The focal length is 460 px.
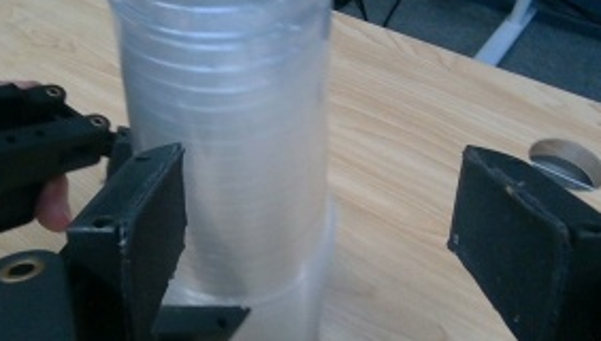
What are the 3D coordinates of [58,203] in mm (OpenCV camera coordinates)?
(-91, 12, 169)

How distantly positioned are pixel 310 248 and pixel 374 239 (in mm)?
133

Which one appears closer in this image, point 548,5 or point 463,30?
point 463,30

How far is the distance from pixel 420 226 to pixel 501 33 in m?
1.440

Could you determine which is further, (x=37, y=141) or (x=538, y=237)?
(x=37, y=141)

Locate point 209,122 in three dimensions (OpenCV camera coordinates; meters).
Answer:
(-0.021, -0.011, 0.107)

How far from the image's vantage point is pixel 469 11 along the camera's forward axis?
1667 mm

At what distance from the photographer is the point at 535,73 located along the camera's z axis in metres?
1.431

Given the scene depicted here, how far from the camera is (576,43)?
1554 millimetres

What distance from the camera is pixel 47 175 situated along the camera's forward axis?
15.8 cm

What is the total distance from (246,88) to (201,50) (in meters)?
0.013

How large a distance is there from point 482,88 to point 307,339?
10.69 inches

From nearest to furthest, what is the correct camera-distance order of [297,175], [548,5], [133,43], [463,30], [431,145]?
[133,43], [297,175], [431,145], [463,30], [548,5]

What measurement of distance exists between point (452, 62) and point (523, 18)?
137.5cm

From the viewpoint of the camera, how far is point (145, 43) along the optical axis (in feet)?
0.325

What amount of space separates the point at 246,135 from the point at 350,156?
0.727 ft

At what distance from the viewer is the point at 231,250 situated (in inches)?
5.34

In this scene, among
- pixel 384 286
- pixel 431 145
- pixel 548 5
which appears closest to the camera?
pixel 384 286

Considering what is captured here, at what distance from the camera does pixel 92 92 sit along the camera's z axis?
1.179 feet

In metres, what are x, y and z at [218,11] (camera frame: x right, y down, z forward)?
(-0.017, -0.034, 0.096)

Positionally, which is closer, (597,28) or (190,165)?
(190,165)

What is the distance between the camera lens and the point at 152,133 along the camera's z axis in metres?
0.116

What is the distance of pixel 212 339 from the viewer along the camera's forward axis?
0.139 metres
